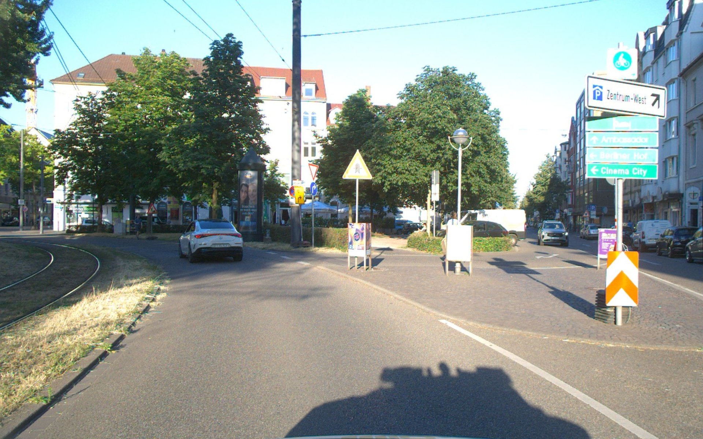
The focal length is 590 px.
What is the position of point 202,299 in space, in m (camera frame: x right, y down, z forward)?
(-3.05, 1.57, 11.66)

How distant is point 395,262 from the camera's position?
812 inches

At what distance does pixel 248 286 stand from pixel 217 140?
23.9 meters

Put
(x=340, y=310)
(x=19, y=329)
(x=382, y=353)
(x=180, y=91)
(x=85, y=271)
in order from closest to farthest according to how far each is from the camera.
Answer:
(x=382, y=353), (x=19, y=329), (x=340, y=310), (x=85, y=271), (x=180, y=91)

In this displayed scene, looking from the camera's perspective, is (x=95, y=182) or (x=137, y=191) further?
(x=95, y=182)

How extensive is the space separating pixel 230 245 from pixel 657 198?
38.2 meters

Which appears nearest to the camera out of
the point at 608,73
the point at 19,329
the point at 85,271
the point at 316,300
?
the point at 608,73

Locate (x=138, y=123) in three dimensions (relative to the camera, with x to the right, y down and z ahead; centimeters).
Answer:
(-1624, -656, 4386)

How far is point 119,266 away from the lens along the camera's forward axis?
19.6 metres

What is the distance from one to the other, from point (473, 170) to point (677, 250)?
10.6 metres

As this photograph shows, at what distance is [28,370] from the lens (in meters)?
6.11

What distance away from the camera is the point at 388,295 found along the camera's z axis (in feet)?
39.4

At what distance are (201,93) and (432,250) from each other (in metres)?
20.1

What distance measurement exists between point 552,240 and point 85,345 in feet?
129

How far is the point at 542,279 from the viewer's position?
50.7 ft

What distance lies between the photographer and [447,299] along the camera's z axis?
11.2 metres

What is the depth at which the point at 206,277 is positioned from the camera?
1609 centimetres

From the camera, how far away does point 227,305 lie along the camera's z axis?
10.7 metres

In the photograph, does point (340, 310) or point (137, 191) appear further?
point (137, 191)

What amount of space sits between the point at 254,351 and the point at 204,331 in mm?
1595

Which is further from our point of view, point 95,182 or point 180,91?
point 95,182

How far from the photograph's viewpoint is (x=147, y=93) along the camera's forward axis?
146ft

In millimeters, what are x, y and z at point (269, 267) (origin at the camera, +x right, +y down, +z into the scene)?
(-2832, 1596, 19016)
